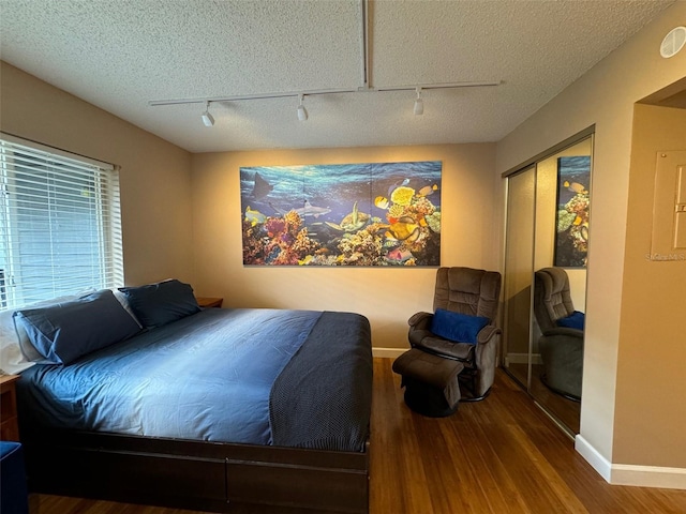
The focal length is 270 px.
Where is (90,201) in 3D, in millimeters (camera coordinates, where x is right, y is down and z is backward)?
(-2174, -475, -2346)

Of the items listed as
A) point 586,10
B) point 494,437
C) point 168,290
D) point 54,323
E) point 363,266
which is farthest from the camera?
point 363,266

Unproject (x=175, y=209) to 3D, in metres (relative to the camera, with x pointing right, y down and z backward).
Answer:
(-1.99, -0.57, -3.23)

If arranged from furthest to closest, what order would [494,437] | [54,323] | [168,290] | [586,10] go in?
[168,290]
[494,437]
[54,323]
[586,10]

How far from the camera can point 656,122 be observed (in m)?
1.50

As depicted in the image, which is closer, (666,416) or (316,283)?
(666,416)

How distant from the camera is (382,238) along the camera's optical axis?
328cm

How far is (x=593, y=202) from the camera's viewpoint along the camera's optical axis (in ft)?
5.85

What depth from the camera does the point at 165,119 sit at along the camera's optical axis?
255 centimetres

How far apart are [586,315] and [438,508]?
1.52m

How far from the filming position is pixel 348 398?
1353mm

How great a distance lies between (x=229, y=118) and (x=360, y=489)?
2934 millimetres

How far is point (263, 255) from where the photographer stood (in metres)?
3.46

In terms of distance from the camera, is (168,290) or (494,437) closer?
(494,437)

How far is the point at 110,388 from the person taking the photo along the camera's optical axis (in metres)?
1.48

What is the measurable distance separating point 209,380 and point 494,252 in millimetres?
3119

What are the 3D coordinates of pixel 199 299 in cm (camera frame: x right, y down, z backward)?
(-177, 52, -336)

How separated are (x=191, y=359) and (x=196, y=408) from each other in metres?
0.37

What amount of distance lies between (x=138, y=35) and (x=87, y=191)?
4.85 feet

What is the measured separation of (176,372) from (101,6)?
1.90 metres

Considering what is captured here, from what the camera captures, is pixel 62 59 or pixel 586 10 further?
pixel 62 59

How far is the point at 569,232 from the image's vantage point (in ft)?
6.81

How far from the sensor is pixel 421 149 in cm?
321
